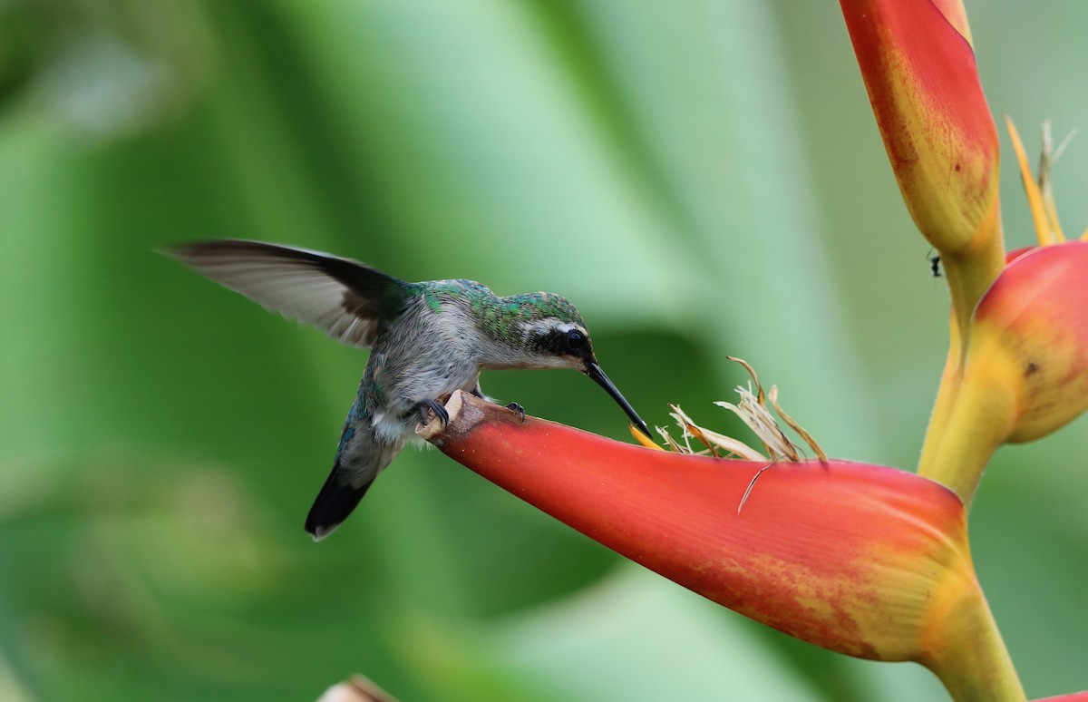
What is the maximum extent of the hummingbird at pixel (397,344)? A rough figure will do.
94mm

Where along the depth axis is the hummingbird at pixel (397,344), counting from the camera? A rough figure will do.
305mm

